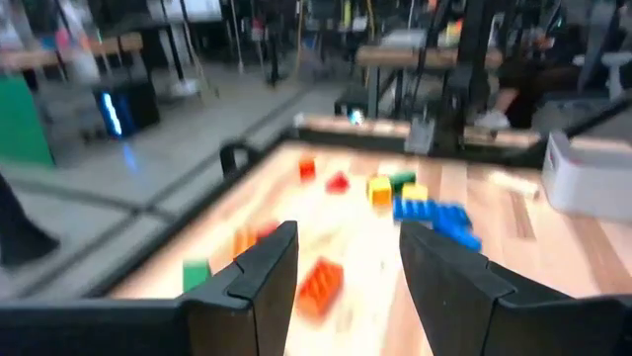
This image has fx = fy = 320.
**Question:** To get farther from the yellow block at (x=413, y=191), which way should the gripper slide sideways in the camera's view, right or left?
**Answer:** Left.

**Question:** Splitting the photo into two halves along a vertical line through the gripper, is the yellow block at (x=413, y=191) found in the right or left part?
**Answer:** Right.

